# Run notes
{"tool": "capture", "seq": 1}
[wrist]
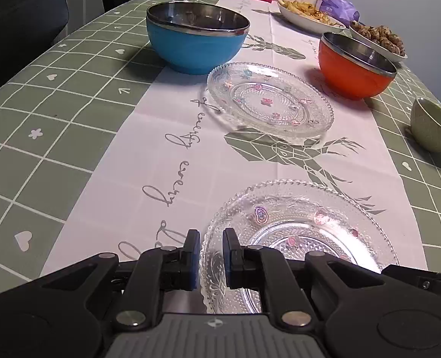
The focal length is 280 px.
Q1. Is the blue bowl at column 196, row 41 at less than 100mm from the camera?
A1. No.

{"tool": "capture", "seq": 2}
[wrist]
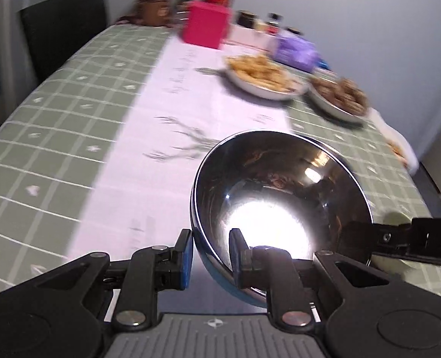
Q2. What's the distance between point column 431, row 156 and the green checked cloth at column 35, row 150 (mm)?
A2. 2975

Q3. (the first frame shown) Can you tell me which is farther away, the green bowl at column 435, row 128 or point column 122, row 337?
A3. green bowl at column 435, row 128

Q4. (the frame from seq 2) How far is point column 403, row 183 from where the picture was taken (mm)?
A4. 512

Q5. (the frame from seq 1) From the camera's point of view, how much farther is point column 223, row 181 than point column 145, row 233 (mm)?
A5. 43

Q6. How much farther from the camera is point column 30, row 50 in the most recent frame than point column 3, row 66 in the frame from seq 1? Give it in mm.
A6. 99

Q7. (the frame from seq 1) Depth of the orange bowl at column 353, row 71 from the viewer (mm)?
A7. 329

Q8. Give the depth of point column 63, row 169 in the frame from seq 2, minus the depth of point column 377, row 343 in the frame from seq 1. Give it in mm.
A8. 270

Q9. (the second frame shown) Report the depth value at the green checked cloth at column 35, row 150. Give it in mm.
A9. 322

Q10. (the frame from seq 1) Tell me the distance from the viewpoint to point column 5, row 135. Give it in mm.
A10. 203

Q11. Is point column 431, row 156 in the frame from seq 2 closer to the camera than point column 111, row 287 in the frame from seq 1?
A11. No.

